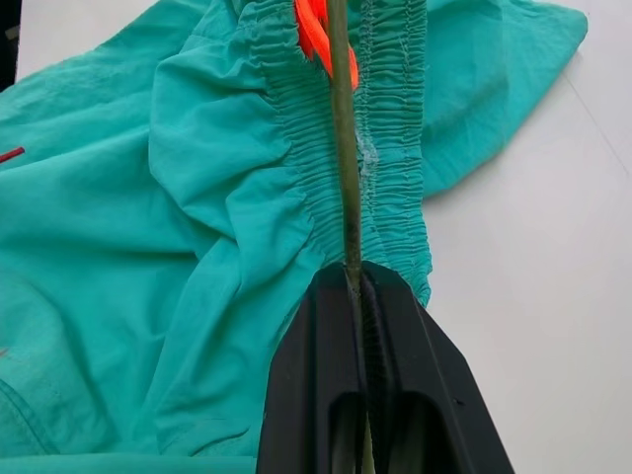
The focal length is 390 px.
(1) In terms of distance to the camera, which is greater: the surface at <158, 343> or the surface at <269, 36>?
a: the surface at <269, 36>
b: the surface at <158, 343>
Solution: b
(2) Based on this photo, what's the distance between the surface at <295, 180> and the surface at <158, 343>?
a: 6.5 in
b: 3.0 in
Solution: b
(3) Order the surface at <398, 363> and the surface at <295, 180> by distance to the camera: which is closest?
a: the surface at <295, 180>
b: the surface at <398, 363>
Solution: b
